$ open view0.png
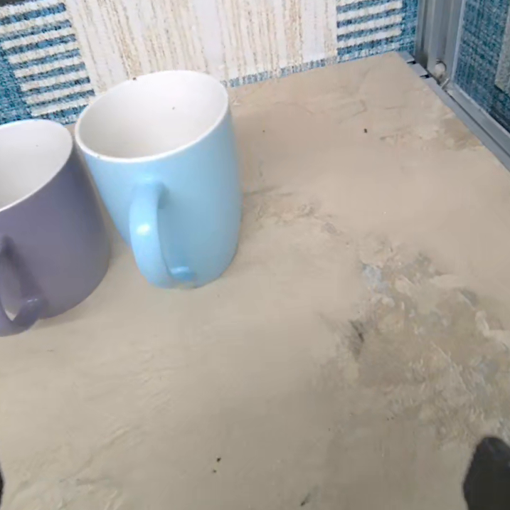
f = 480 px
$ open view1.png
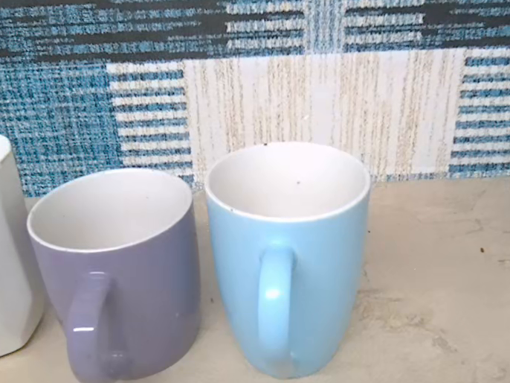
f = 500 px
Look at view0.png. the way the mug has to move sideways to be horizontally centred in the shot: right.
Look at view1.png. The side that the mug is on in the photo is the left.
